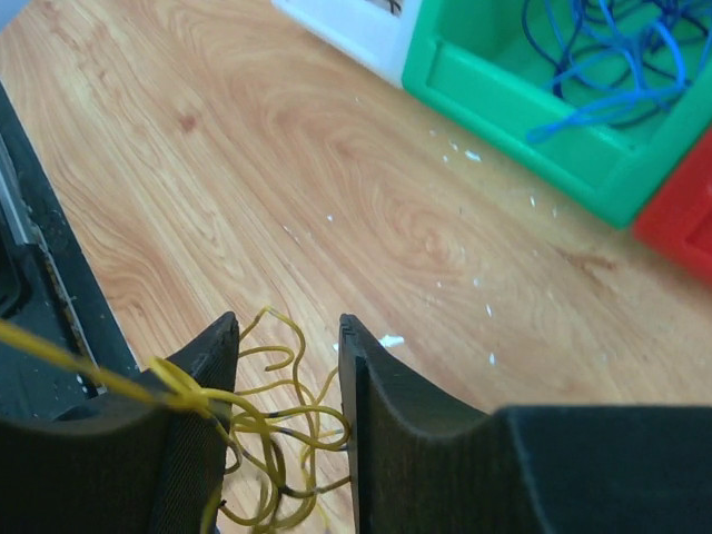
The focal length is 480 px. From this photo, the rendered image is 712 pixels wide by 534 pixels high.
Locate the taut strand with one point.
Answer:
(9, 323)

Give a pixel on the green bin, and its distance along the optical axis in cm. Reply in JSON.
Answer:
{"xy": [554, 145], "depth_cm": 19.1}

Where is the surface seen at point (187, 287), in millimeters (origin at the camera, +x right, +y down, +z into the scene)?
(-100, 12, 275)

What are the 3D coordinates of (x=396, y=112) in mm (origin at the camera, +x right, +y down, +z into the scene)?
(22, -86, 269)

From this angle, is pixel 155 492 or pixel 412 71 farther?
pixel 412 71

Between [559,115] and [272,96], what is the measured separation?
186mm

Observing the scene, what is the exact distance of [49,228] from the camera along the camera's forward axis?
0.351m

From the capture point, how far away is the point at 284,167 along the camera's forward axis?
0.282m

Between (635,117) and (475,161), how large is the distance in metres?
0.068

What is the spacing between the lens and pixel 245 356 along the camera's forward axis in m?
0.247

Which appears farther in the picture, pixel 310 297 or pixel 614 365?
pixel 310 297

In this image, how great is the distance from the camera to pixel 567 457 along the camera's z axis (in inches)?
1.31

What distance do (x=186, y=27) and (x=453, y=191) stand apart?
0.890ft

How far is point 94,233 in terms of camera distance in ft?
1.050

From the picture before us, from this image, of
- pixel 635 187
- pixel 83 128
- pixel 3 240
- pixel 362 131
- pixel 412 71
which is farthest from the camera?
pixel 83 128

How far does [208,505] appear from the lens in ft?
0.328

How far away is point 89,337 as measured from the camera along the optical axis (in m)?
0.295

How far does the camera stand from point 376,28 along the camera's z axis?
0.239m

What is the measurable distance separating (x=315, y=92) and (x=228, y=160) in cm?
6.9
